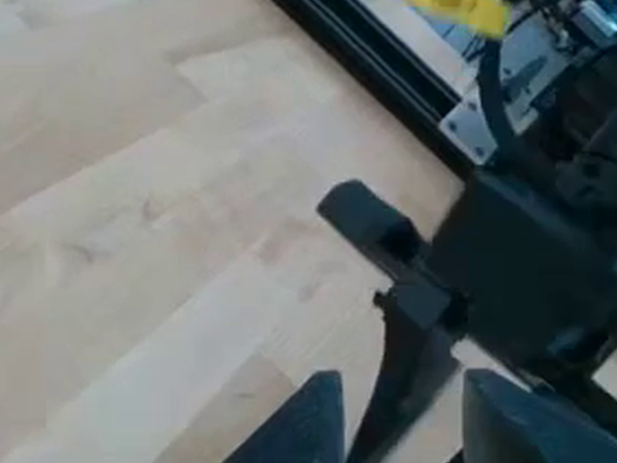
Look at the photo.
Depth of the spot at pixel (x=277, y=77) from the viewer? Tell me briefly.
Roughly 22.0 inches.
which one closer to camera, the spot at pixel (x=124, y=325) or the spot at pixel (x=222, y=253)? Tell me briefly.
The spot at pixel (x=124, y=325), by the look of it.
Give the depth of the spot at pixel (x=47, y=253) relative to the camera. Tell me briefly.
14.3 inches from the camera.
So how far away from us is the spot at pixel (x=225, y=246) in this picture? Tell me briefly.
16.8 inches, roughly.
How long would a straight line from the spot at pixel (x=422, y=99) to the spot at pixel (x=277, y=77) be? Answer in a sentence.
That's roughly 5.5 inches.
